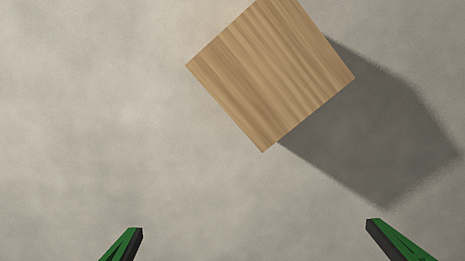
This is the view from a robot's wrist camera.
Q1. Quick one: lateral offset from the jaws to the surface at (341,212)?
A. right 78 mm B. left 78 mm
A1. A

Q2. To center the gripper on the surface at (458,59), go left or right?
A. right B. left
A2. A

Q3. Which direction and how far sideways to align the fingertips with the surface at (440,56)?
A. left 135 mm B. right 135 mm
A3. B

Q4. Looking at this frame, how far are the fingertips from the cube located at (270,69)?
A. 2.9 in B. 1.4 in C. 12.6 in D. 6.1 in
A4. A

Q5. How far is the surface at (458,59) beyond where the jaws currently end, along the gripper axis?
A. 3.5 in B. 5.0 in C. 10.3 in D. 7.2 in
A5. A

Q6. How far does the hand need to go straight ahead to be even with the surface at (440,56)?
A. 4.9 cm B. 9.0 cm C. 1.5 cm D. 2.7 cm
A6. B

